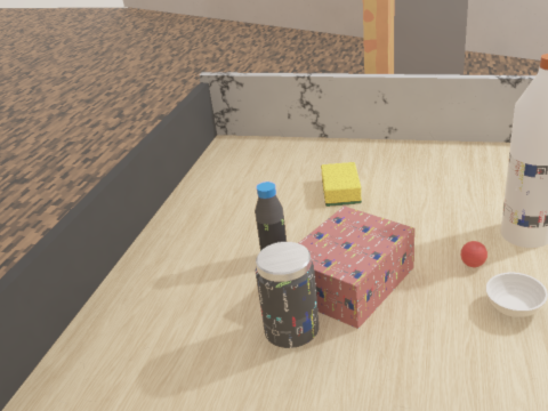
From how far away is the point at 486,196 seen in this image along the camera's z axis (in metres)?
1.101

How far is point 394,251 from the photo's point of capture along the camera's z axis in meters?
0.863

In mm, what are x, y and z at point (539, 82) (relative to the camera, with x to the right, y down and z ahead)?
(390, -181, 838)

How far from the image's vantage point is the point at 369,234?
0.897m

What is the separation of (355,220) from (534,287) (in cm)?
28.9

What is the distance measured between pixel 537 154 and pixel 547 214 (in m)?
0.113

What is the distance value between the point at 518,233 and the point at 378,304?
282 mm

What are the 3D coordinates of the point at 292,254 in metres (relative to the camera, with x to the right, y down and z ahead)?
(0.025, 0.064, 0.785)

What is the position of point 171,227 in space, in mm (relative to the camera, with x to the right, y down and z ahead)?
(-185, 41, 1125)

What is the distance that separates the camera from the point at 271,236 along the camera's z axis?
3.138ft

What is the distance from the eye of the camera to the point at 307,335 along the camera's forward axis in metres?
0.810

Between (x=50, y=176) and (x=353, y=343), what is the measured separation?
2266mm

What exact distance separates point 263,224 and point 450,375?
370 millimetres

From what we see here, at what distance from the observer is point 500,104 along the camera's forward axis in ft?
4.098

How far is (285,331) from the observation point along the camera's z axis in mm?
798

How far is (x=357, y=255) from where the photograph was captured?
856 millimetres

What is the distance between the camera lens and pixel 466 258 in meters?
0.906
